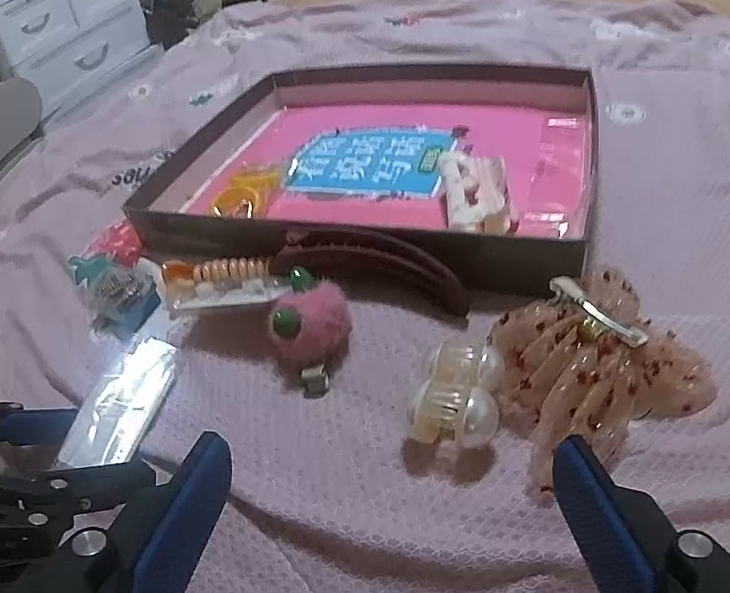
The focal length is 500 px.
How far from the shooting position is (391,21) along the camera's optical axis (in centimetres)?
58.5

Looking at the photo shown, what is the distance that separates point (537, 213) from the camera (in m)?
0.28

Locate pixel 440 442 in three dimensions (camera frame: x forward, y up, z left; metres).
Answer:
(0.193, -0.059, -0.030)

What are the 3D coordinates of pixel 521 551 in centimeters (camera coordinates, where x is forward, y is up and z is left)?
(14.5, -8.5, -5.2)

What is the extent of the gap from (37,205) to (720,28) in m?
0.86

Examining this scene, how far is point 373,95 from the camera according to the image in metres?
0.43

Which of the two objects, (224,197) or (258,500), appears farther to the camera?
(224,197)

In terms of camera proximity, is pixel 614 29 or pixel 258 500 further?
pixel 614 29

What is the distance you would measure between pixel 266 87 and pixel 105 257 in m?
0.23

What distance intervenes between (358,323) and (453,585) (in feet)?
0.44

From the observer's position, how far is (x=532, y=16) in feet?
1.72

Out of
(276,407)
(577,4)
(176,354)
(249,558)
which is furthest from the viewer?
(577,4)

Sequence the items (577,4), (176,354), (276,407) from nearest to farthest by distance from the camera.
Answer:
(276,407), (176,354), (577,4)

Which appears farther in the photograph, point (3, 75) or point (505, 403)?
point (3, 75)

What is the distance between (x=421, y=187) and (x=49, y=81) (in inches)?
54.59

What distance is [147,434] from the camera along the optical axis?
22.3 centimetres

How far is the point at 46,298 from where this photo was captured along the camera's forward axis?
32.4 centimetres

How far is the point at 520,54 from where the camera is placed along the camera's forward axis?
441 mm

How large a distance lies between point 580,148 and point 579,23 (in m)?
0.29

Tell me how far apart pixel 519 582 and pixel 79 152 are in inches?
24.12

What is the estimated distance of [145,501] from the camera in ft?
0.27

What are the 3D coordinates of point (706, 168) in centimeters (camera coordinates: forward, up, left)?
(27.3, 9.0, -22.9)

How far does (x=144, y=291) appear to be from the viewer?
283mm
